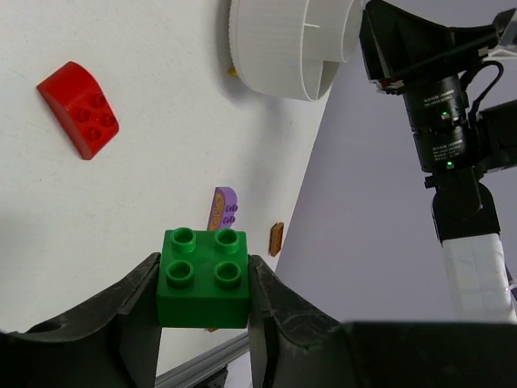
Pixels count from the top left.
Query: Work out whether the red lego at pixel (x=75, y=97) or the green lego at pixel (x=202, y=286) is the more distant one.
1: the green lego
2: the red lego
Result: 2
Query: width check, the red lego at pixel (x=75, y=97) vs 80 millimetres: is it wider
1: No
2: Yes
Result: 1
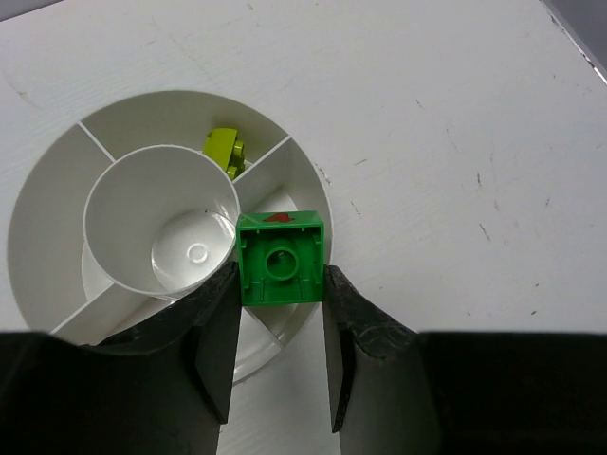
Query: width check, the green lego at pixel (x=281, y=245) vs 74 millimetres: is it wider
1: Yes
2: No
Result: 2
